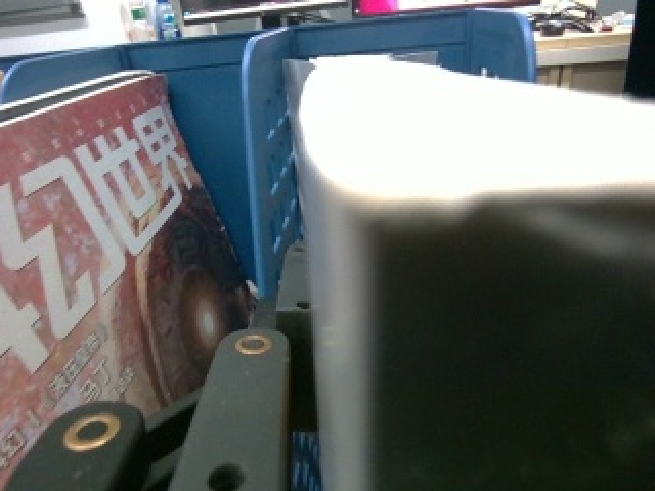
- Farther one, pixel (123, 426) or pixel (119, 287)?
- Pixel (119, 287)
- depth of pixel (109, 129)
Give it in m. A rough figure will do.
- 0.16m
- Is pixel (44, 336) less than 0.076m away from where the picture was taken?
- No
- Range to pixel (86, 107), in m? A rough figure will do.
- 0.15m
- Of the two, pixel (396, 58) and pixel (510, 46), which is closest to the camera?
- Pixel (510, 46)
